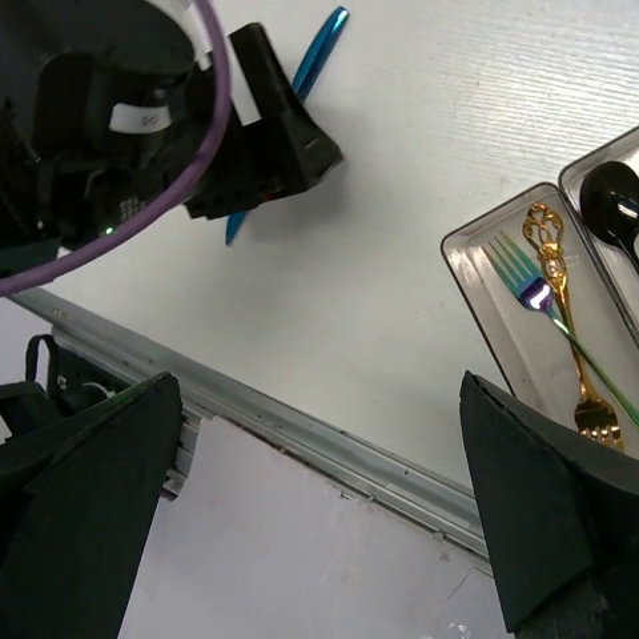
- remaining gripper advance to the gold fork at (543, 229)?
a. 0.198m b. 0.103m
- a. 0.198m
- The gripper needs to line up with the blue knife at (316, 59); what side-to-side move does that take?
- left: 0.016m
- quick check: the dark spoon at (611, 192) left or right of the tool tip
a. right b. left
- a. right
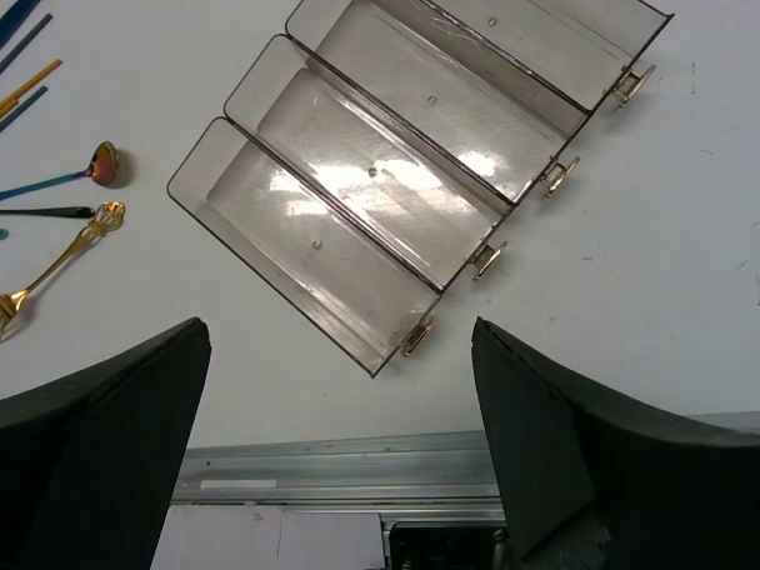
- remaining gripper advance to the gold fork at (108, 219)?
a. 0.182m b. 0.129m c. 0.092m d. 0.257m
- d. 0.257m
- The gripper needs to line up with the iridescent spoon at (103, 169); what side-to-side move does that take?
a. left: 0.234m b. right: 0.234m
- a. left: 0.234m
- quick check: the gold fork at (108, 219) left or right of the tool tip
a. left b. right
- a. left
